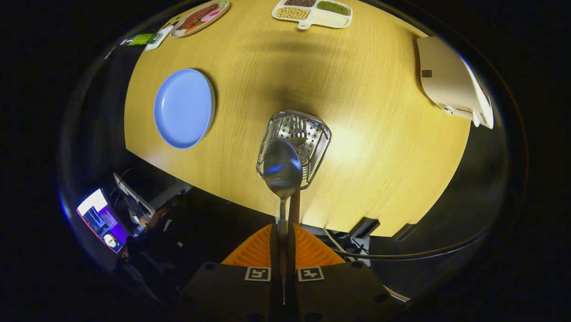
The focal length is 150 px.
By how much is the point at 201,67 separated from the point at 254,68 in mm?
134

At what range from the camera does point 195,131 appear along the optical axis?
28.8cm

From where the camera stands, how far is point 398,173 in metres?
0.25

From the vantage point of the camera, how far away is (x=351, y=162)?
0.855ft

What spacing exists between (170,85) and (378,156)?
19.18 inches

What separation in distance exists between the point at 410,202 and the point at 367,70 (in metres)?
0.34

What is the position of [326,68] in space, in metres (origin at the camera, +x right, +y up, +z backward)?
(0.069, 0.179, -0.207)

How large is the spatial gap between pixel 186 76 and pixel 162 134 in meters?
0.18

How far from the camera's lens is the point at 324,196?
0.30 metres

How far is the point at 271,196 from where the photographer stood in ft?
1.06

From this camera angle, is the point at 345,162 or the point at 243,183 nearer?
the point at 345,162

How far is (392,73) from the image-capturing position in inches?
7.09

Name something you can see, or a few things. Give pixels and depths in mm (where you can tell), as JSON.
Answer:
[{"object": "wire cutlery holder", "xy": [315, 146]}, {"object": "spoon", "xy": [282, 169]}, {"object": "lit screen", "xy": [100, 219]}, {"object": "wooden worktop", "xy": [379, 132], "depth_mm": 230}, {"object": "blue plate", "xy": [184, 108], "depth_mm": 275}, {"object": "fork", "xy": [299, 130]}]

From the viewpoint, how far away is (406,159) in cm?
23.4

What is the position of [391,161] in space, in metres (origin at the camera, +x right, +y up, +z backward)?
(0.201, 0.000, -0.244)

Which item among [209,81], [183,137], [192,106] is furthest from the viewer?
[183,137]

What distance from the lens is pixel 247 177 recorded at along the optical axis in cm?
31.4

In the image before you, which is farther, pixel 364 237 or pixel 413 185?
pixel 364 237
